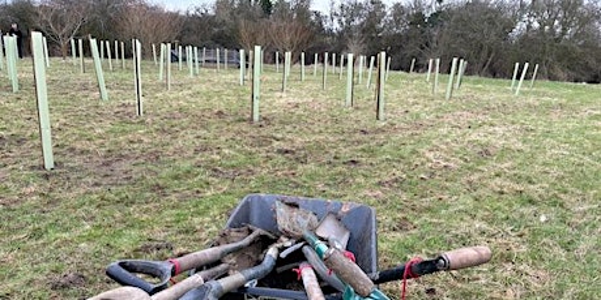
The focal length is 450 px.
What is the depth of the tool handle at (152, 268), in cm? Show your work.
Edge pixels: (105, 270), (172, 274)
Physical size ≈ 20.5 cm
Apparent size = √((172 − 105)² + (274 − 270)²) = 67 px
Depth = focal length × physical size / apparent size = 450 × 20.5 / 67 = 137.7 cm
